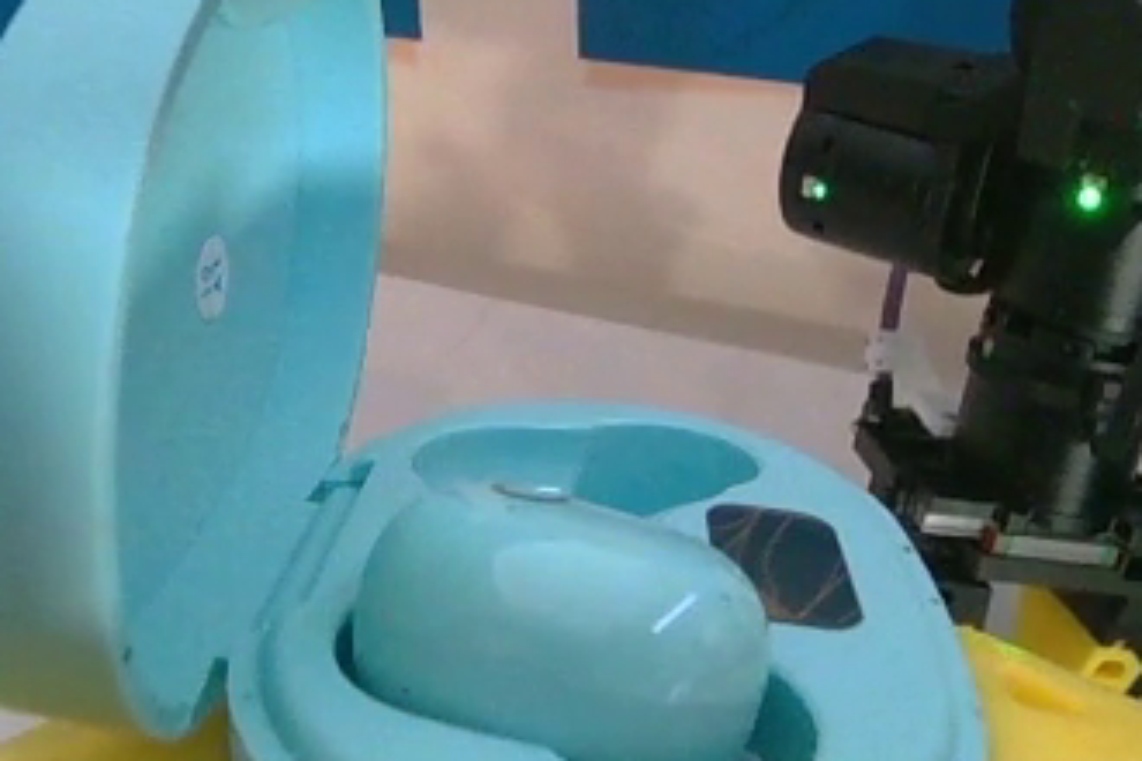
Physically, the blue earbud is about 0.8 inches in length.
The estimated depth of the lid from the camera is 3.1 inches.
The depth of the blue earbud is 2.6 inches.
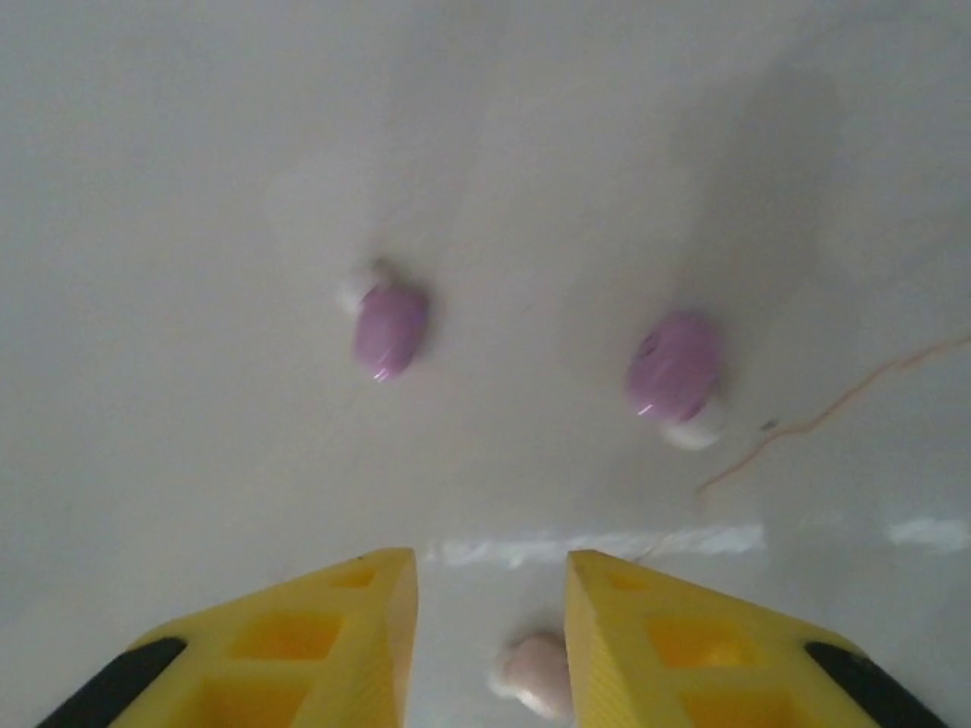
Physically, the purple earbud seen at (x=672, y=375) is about 1.1 inches in length.
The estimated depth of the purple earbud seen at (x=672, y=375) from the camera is 4.6 inches.
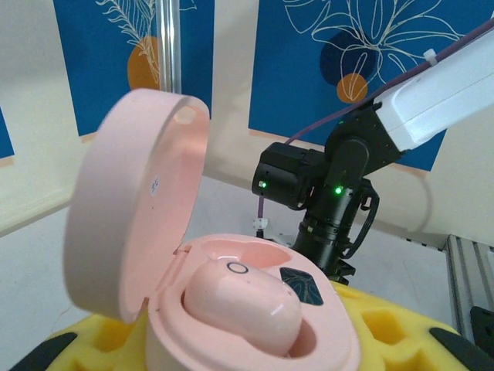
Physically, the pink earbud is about 0.9 inches in length.
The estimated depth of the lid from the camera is 2.0 inches.
